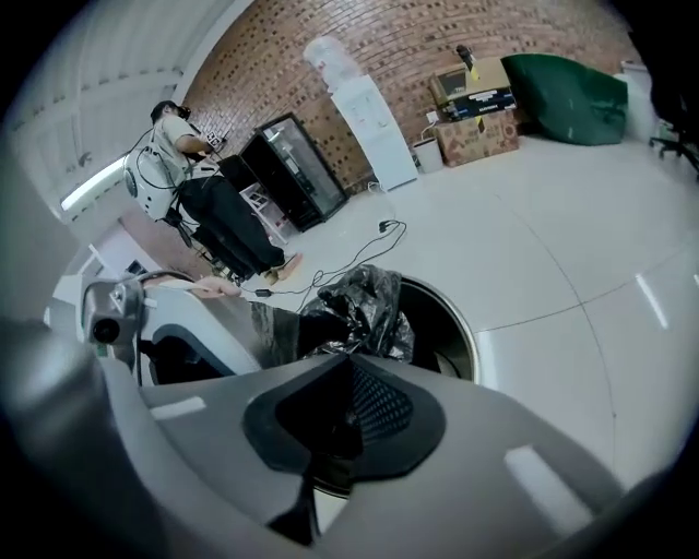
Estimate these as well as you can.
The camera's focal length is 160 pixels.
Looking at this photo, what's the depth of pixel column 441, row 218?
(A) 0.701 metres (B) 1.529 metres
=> A
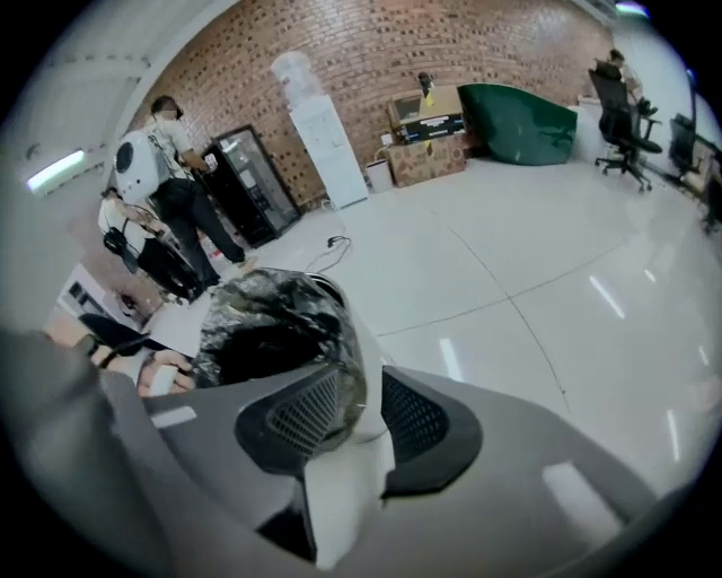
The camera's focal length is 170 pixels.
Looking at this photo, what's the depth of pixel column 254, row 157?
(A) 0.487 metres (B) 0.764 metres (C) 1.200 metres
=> C
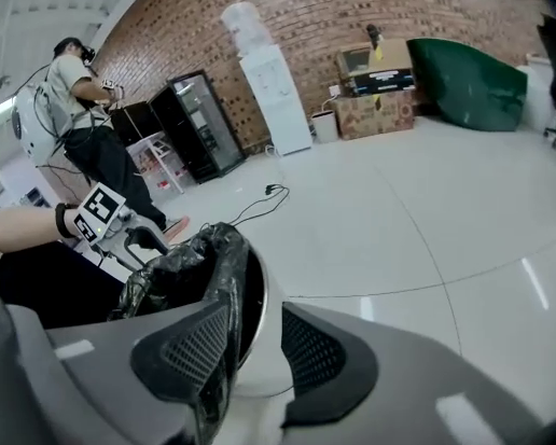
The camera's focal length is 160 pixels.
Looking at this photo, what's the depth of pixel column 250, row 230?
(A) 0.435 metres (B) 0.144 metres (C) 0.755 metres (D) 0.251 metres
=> C
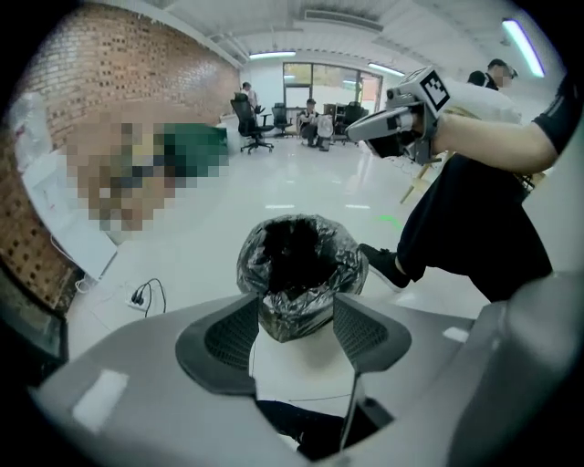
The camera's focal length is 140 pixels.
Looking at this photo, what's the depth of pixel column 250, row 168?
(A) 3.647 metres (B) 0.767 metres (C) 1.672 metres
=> C
